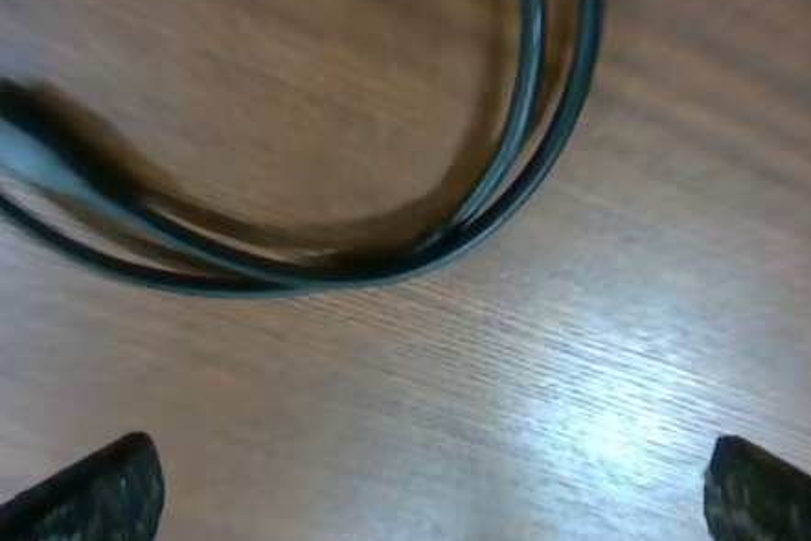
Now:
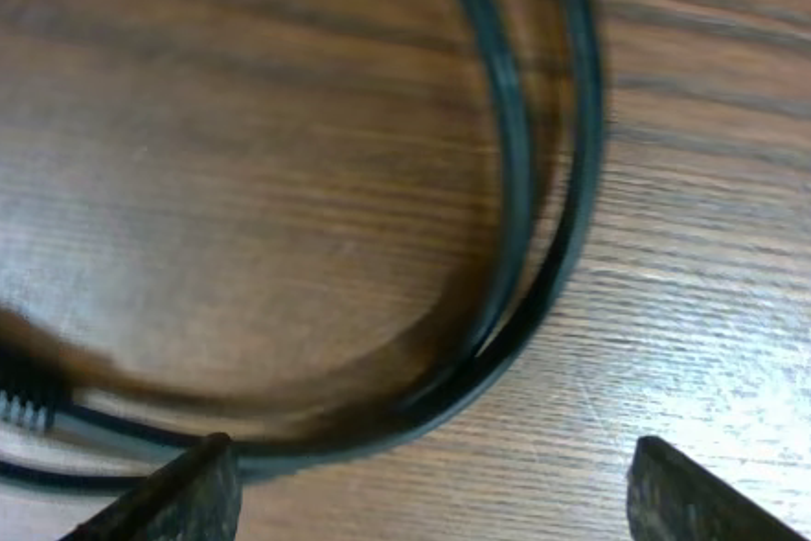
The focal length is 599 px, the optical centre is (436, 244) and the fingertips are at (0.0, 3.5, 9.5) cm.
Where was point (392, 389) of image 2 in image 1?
[389, 245]
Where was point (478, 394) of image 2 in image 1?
[451, 261]
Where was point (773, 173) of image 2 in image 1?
[691, 147]
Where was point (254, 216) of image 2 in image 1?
[321, 90]
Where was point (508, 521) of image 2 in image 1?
[448, 365]
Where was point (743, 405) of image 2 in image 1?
[632, 308]
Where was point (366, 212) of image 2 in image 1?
[405, 107]
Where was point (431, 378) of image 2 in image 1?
[420, 241]
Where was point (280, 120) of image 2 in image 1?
[358, 22]
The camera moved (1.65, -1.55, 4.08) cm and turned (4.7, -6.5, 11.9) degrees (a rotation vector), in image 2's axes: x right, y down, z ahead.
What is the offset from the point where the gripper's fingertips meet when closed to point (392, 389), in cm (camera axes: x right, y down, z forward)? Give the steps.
In image 1: (389, 245)
Lens distortion: small
With the camera's turn undone = (389, 245) rotated by (-4.7, 6.5, -11.9) degrees = (463, 297)
Parallax in y = 297 − 389 = -92 px
Pixels from centre = 297 − 244 = 53 px
Depth = (focal length × move down − pixels from centre × move ahead) ÷ parallax = (599 × (-1.55) − 53 × 4.08) ÷ (-92) = (-928.45 − 216.24) ÷ (-92) = -1144.69 ÷ (-92) = 12.4 cm
Right of the camera = (x − centre x) × depth ÷ focal length = (392 − 436) × 12.4 ÷ 599 = -0.9 cm
Down from the camera = (y − centre y) × depth ÷ focal length = (389 − 244) × 12.4 ÷ 599 = 3.0 cm
From the fingertips = (right, down, depth) − fingertips = (-0.9, 3.0, 12.4) − (0.0, 3.5, 9.5) = (-0.9, -0.5, 2.9) cm
Would closing now pinch that exact spot? no
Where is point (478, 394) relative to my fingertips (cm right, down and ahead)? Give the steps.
In image 1: (451, 261)
Lens distortion: small
With the camera's turn undone = (451, 261) rotated by (-4.7, 6.5, -11.9) degrees = (528, 300)
Parallax in y = 300 − 394 = -94 px
Pixels from centre = 300 − 244 = 56 px
Depth = (focal length × move down − pixels from centre × move ahead) ÷ parallax = (599 × (-1.55) − 56 × 4.08) ÷ (-94) = (-928.45 − 228.48) ÷ (-94) = -1156.93 ÷ (-94) = 12.3 cm
Right of the camera = (x − centre x) × depth ÷ focal length = (478 − 436) × 12.3 ÷ 599 = 0.9 cm
Down from the camera = (y − centre y) × depth ÷ focal length = (394 − 244) × 12.3 ÷ 599 = 3.1 cm
From the fingertips = (right, down, depth) − fingertips = (0.9, 3.1, 12.3) − (0.0, 3.5, 9.5) = (0.9, -0.4, 2.8) cm
Would closing now pinch that exact spot? no
